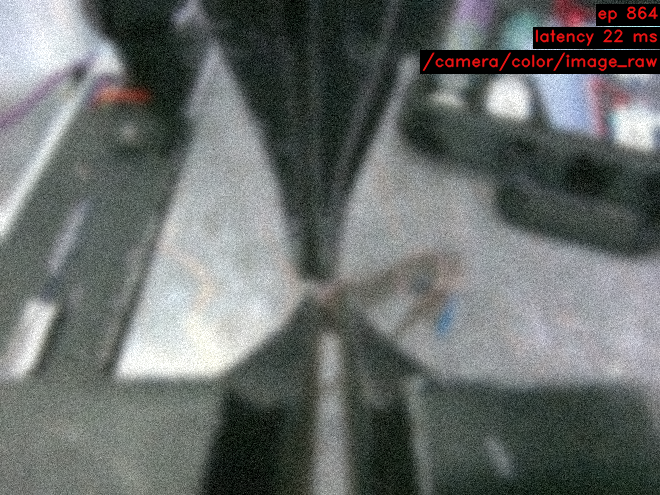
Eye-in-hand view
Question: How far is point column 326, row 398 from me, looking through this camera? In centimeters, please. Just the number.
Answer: 29.7

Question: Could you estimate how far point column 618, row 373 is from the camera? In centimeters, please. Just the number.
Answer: 31.0

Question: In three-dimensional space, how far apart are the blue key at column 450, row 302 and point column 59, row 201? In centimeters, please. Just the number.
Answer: 33.1

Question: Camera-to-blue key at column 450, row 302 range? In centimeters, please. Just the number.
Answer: 33.6

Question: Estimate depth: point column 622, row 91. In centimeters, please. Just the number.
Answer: 38.0

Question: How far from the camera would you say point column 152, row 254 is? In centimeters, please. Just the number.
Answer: 35.4

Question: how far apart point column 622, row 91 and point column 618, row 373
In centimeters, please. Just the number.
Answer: 24.0

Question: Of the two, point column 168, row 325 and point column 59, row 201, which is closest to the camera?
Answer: point column 168, row 325

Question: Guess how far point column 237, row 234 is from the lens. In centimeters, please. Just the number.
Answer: 36.6

